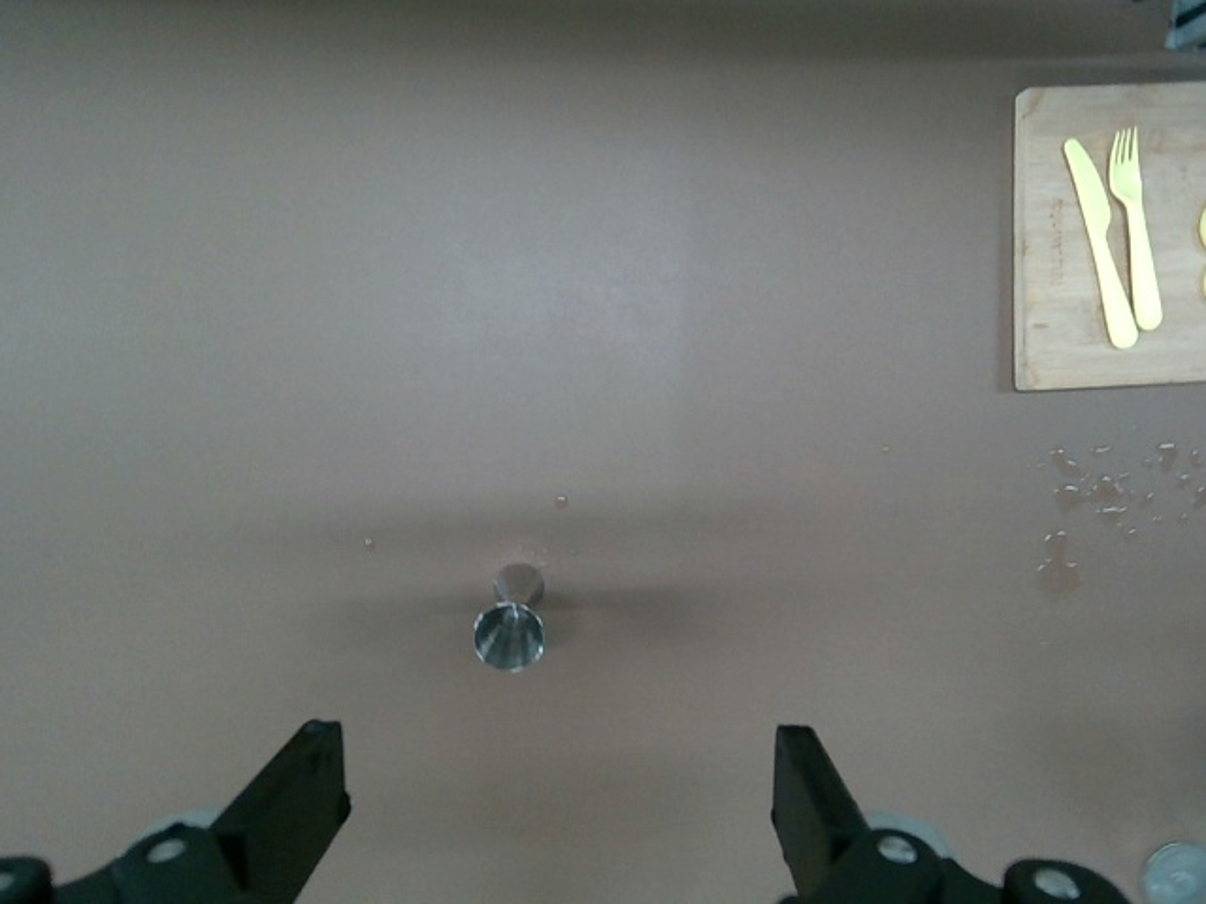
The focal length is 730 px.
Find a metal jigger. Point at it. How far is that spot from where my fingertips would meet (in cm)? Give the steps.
Where the fingertips would meet: at (563, 735), depth ~ 16.4 cm
Metal jigger: at (509, 631), depth ~ 49.3 cm
Forward = object depth - fingertip depth = 49.3 - 16.4 = 32.9 cm
Right of the fingertips ~ -5.7 cm
Down from the fingertips ~ 5.4 cm
Straight-line distance = sqrt(forward**2 + right**2 + down**2) = sqrt(32.9**2 + (-5.7)**2 + 5.4**2) = 33.8 cm
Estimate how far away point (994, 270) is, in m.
0.594
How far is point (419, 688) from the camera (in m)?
0.602
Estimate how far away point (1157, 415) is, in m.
0.619
